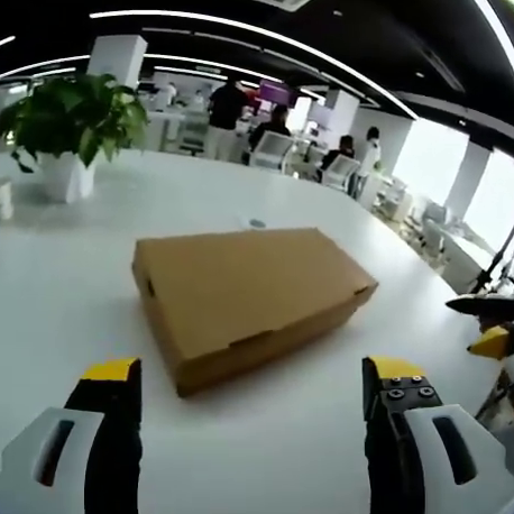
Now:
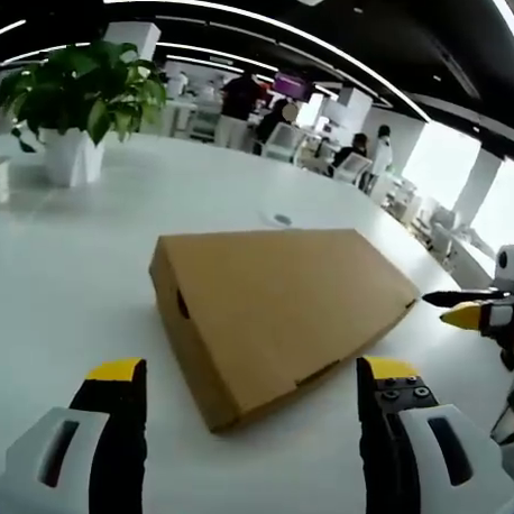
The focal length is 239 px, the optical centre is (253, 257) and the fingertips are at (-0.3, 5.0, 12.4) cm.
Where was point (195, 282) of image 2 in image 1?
[168, 279]
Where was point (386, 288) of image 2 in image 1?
[339, 277]
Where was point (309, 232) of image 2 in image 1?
[272, 232]
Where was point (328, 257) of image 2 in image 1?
[289, 253]
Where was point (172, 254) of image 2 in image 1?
[148, 255]
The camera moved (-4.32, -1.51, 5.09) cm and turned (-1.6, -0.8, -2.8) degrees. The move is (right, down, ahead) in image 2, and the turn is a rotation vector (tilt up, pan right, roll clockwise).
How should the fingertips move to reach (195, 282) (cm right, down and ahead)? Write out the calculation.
Match in image 1: (168, 279)
Lens distortion: too large to triangulate
Estimated depth ≈ 16.8 cm
Right of the camera = (x - centre x) × depth / focal length = (195 - 253) × 16.8 / 239 = -4.1 cm
Down from the camera = (y - centre y) × depth / focal length = (282 - 257) × 16.8 / 239 = 1.8 cm
From the fingertips = (right, down, depth) - fingertips = (-4.1, 1.8, 16.8) - (-0.3, 5.0, 12.4) = (-3.8, -3.2, 4.4) cm
Is that point where the fingertips would close? no
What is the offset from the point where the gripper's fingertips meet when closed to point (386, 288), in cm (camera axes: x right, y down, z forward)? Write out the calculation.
Match in image 1: (339, 277)
Lens distortion: too large to triangulate
Estimated depth ≈ 24.2 cm
Right of the camera ≈ 15.3 cm
Down from the camera ≈ 3.7 cm
From the fingertips = (right, down, depth) - fingertips = (15.3, 3.7, 24.2) - (-0.3, 5.0, 12.4) = (15.6, -1.3, 11.8) cm
Is that point where the fingertips would close? no
